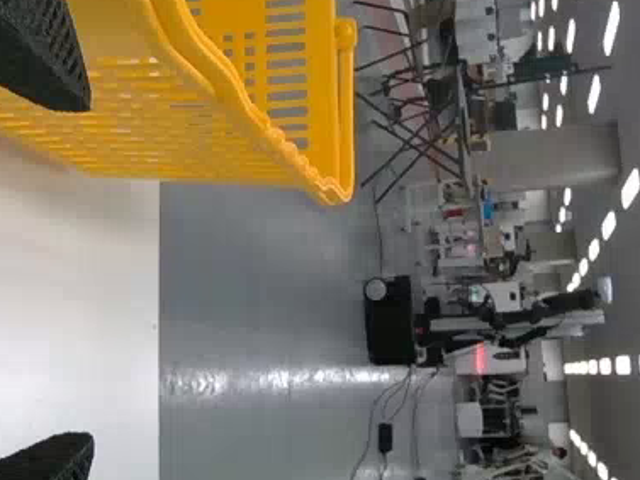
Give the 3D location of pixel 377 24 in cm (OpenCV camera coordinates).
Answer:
(49.0, -181.4, 569.0)

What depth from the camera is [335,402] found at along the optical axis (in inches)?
142.56

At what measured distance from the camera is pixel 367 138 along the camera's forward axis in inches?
198.59

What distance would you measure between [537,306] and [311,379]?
69.61 inches

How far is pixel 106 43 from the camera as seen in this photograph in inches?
10.25

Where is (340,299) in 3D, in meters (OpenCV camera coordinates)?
(0.123, 0.354, 3.936)

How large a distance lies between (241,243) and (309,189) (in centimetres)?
222.3

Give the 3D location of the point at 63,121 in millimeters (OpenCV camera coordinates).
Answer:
(-135, -62, 362)

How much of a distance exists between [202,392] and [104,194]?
1.767m

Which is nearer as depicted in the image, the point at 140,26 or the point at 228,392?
the point at 140,26

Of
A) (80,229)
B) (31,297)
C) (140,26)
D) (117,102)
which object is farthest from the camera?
(80,229)

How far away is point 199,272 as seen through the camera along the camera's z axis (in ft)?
7.343

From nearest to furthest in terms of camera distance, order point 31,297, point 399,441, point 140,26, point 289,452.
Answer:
point 140,26 < point 31,297 < point 289,452 < point 399,441

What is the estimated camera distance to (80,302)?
18.66 inches

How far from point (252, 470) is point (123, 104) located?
2.357 m

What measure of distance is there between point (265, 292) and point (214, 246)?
18.87 inches

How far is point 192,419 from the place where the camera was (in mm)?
2087

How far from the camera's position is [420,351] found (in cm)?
453.9

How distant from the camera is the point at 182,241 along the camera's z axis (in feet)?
7.037

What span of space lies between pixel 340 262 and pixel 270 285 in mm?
1197

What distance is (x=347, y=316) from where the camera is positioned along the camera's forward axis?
13.230 feet

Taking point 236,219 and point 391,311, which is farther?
point 391,311

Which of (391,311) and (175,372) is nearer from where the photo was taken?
(175,372)
